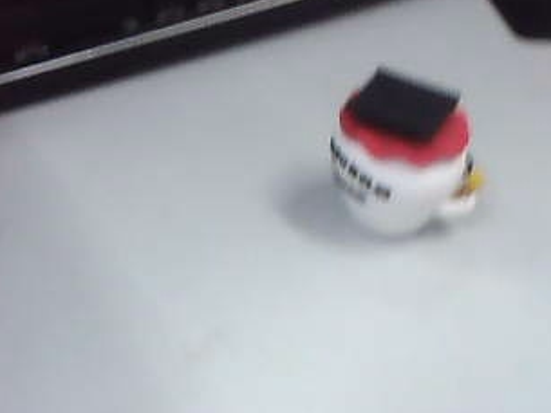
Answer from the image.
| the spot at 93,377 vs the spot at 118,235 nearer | the spot at 93,377 |
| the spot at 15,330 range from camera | 282 millimeters |
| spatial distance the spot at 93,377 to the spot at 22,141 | 141 millimeters |
